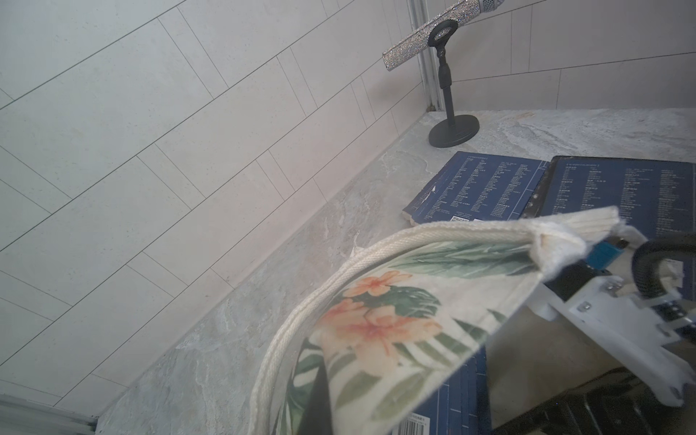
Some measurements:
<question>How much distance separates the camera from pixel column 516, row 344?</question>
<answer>Depth: 274 millimetres.</answer>
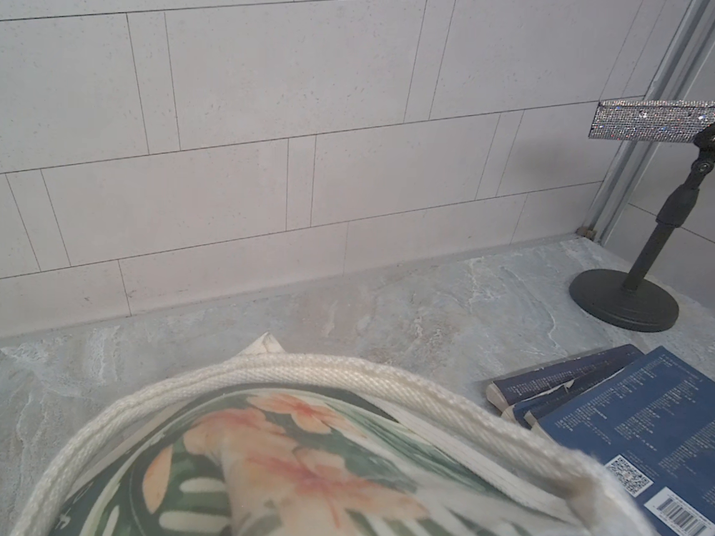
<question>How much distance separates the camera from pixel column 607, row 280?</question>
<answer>Depth: 682 millimetres.</answer>
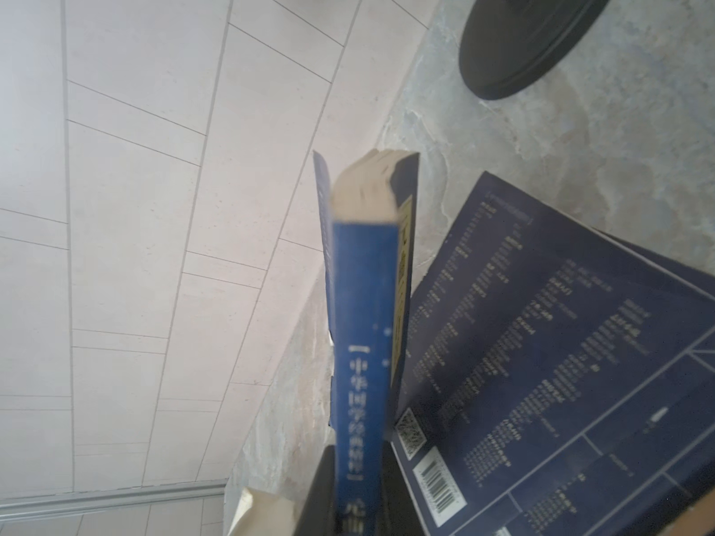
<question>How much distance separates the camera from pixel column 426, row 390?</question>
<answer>Depth: 218 millimetres.</answer>
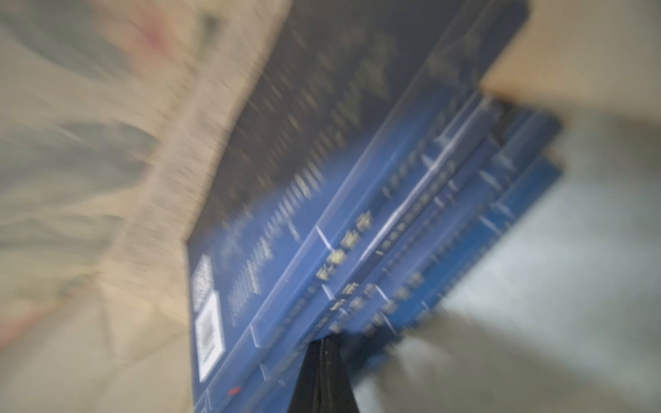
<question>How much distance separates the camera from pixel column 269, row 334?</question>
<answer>Depth: 90 millimetres.</answer>
